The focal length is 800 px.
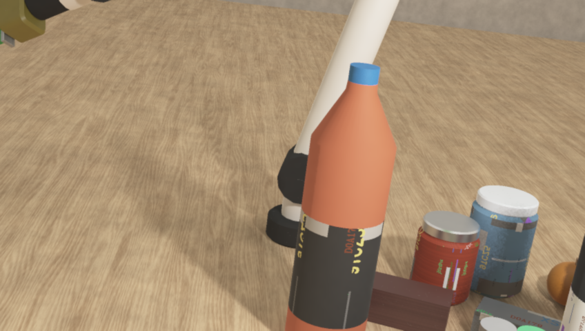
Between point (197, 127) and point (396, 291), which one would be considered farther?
point (197, 127)

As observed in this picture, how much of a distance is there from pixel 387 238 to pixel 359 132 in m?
0.435

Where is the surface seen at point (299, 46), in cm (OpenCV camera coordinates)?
(2.3, -38.6, 259.4)

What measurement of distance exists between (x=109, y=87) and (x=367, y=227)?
1148mm

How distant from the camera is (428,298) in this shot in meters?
0.918

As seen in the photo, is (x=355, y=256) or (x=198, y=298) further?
(x=198, y=298)

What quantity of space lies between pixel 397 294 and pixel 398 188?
494 mm

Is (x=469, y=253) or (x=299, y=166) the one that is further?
(x=299, y=166)

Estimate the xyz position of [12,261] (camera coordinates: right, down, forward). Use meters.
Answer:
(-0.341, 0.117, 0.973)

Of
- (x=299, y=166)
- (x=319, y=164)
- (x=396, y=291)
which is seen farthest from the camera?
(x=299, y=166)

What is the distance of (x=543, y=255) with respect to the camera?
1193 millimetres

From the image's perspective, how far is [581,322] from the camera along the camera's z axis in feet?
2.315

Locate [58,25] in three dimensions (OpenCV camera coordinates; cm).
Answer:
(-71.0, -42.5, 243.0)

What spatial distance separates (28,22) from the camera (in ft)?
3.452

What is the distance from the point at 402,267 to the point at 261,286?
21.5 centimetres

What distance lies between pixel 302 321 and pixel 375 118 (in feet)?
0.754

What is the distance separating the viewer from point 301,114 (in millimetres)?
1790

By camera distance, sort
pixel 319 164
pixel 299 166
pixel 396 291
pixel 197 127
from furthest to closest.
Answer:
pixel 197 127 > pixel 299 166 > pixel 396 291 > pixel 319 164

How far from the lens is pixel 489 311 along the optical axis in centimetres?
92.3

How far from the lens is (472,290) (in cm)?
104.6

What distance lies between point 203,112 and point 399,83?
28.85 inches

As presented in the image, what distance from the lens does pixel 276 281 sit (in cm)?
100.8

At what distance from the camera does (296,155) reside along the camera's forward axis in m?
1.080
